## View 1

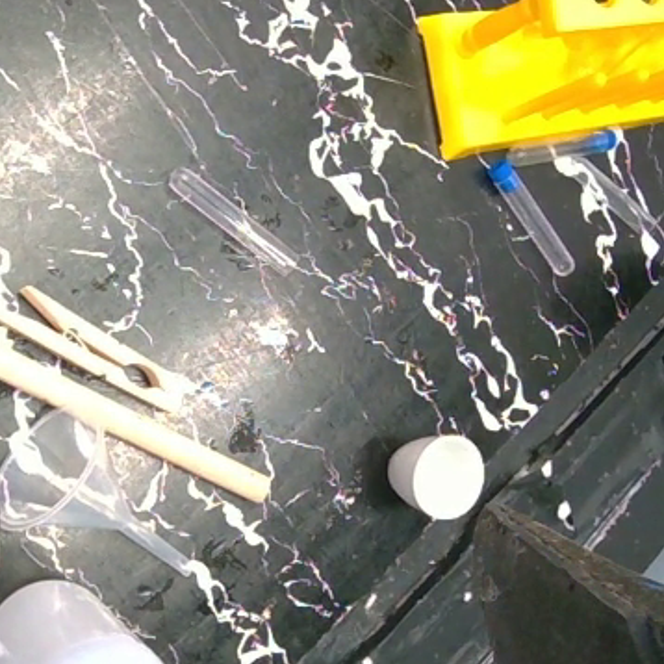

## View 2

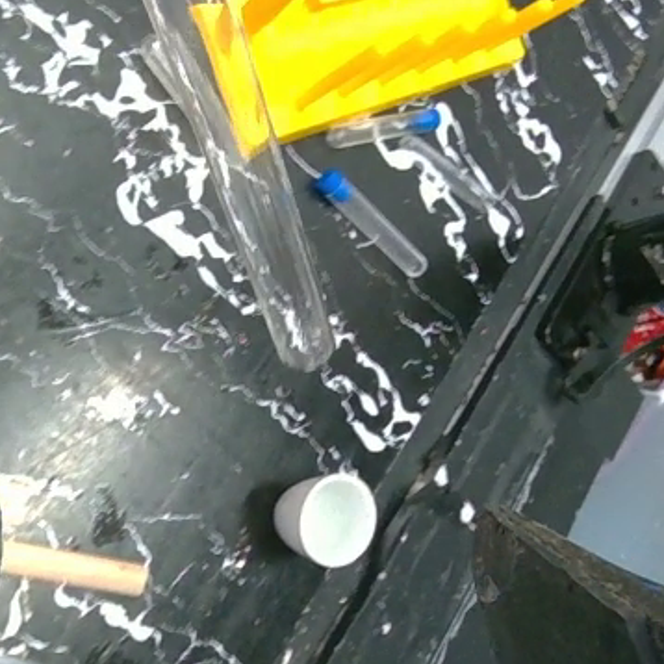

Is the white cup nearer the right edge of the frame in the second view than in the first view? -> No.
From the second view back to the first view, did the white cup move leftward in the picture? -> No.
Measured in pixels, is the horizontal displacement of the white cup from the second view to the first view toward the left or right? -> Right.
